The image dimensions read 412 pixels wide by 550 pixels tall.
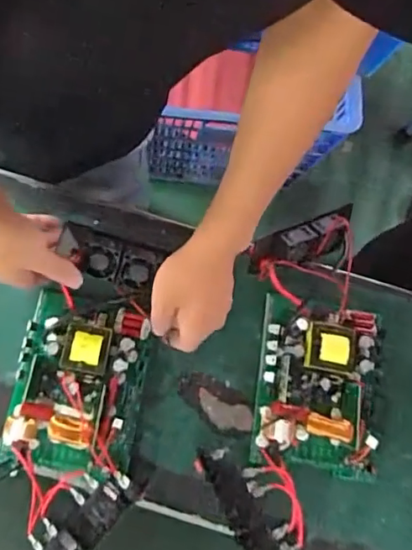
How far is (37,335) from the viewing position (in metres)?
0.533

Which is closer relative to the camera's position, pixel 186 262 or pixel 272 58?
pixel 272 58

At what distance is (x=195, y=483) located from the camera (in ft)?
1.750

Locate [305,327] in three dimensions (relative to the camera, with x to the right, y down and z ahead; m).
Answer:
(0.099, 0.050, 0.557)

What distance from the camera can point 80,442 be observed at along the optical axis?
0.492m

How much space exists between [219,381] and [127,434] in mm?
106

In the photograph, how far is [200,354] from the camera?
55.8 centimetres

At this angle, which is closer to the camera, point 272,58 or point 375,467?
point 272,58

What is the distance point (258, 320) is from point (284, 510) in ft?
0.567

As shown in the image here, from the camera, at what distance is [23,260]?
1.538 feet

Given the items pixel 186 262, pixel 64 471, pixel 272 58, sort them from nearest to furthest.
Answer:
pixel 272 58 → pixel 186 262 → pixel 64 471

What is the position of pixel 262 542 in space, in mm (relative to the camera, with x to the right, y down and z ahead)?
(45, 228, 498)

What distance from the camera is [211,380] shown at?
55.6 cm

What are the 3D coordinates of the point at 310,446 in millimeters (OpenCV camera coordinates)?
(99, 165, 560)

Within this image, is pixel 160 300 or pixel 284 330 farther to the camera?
pixel 284 330

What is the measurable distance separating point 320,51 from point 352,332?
0.301m

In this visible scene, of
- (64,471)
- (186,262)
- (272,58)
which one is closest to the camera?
(272,58)

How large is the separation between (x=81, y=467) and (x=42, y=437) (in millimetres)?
48

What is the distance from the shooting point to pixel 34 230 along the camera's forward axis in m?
0.468

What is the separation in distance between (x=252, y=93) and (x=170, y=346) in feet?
0.864

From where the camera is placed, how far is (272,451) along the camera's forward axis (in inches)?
21.35

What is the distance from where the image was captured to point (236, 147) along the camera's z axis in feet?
1.406

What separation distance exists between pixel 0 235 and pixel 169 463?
10.78 inches
